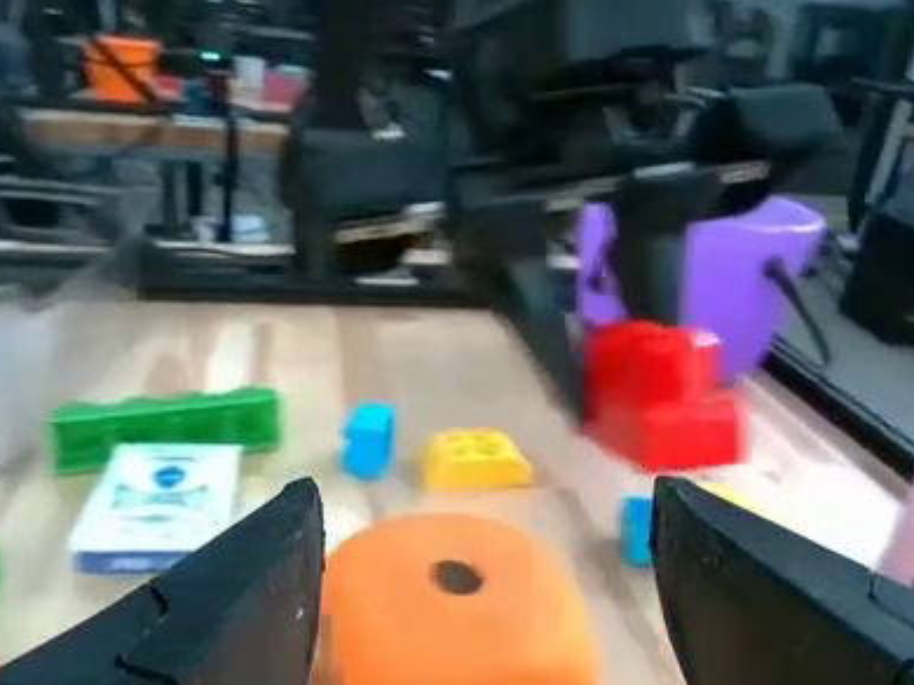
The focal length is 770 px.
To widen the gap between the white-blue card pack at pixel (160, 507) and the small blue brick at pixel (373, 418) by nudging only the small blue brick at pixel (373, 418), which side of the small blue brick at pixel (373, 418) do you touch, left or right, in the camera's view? Left.
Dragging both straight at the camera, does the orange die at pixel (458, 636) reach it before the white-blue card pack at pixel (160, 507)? Yes.
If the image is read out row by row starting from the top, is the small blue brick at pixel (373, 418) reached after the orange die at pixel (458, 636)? No.
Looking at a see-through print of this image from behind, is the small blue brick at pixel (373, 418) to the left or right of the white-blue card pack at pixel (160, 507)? Left.
